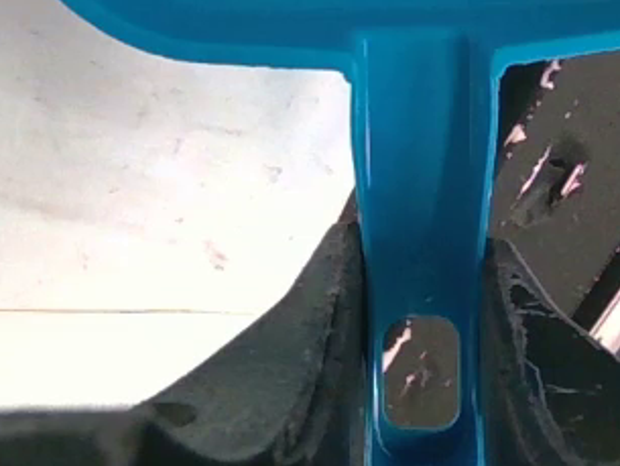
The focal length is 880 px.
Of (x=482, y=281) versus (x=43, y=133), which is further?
(x=43, y=133)

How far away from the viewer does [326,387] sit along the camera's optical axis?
8.5 cm

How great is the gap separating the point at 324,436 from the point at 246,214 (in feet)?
0.482

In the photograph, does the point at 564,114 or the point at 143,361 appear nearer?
the point at 564,114

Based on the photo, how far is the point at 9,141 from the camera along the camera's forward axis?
0.664 feet

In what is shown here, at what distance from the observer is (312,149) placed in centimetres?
20.2

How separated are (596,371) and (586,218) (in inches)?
5.17

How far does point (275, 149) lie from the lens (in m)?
0.202

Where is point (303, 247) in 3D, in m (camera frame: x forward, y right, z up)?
(0.218, -0.001, -0.003)

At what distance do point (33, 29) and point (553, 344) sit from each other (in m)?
0.137

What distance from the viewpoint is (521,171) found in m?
0.201

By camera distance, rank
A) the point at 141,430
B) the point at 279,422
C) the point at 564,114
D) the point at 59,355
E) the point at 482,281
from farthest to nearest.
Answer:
the point at 59,355
the point at 564,114
the point at 482,281
the point at 279,422
the point at 141,430

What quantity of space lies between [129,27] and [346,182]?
92mm

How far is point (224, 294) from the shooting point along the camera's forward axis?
227 millimetres

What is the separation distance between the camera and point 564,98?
190 mm

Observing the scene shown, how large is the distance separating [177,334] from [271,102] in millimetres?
72

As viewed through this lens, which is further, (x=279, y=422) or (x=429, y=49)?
(x=429, y=49)

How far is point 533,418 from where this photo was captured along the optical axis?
73 millimetres

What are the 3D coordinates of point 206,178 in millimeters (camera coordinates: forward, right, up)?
(207, -23, 13)

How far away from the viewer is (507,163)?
0.201 metres

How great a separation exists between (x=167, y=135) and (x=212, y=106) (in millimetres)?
12

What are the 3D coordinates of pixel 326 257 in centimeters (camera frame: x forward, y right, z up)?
(12.8, 0.3, -0.3)

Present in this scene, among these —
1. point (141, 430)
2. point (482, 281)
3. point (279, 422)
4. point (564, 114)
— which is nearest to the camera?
point (141, 430)
